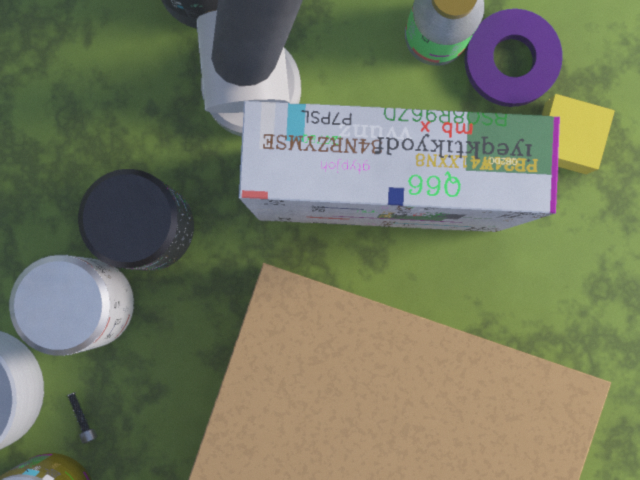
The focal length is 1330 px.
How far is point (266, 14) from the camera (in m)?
0.631
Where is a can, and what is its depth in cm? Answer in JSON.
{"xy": [135, 221], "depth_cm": 87.4}
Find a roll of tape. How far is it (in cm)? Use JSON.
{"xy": [538, 46], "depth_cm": 98.2}
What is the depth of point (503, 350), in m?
0.904
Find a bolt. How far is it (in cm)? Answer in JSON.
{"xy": [82, 421], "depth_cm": 98.1}
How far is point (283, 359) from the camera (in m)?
0.903
